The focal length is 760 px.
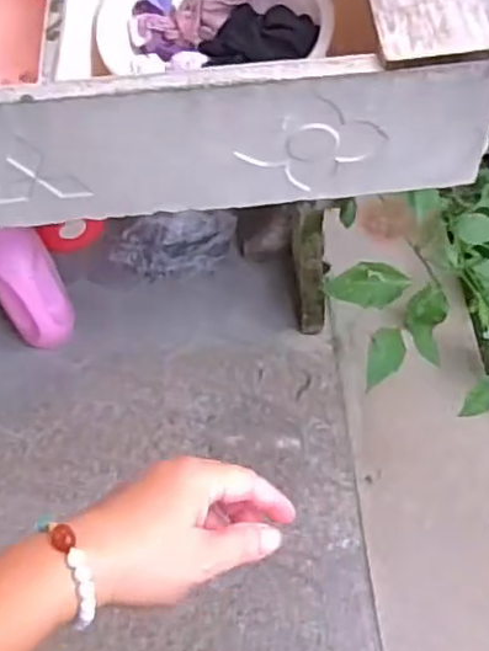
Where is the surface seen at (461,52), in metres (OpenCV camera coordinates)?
(0.246, -0.311, 0.827)

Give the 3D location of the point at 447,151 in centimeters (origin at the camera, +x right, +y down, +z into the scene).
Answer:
(26.8, -23.0, 97.7)

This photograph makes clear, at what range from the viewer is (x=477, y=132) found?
0.934 metres

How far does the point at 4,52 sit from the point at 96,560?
1039 millimetres

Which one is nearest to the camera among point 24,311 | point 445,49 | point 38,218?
point 445,49

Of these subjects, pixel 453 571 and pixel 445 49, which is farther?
pixel 453 571

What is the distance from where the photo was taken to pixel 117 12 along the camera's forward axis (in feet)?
3.584

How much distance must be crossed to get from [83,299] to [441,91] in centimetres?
99.7

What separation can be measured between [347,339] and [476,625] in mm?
553

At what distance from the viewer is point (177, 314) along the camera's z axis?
1.632m

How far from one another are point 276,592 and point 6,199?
801 millimetres

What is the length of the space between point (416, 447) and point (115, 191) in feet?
2.449

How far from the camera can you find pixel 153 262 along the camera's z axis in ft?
5.564

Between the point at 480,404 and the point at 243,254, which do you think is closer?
the point at 480,404

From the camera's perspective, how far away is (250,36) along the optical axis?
993mm

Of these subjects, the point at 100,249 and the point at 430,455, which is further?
the point at 100,249

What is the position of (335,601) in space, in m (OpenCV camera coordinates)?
(0.155, 0.458, 1.351)

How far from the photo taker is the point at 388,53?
0.828 m

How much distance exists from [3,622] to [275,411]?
1.161 meters

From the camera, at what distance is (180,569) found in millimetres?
406

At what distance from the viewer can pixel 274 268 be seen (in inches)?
63.93

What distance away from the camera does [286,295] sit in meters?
1.592

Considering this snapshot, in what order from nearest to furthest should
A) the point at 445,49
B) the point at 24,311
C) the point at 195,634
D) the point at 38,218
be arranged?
the point at 445,49 → the point at 38,218 → the point at 195,634 → the point at 24,311
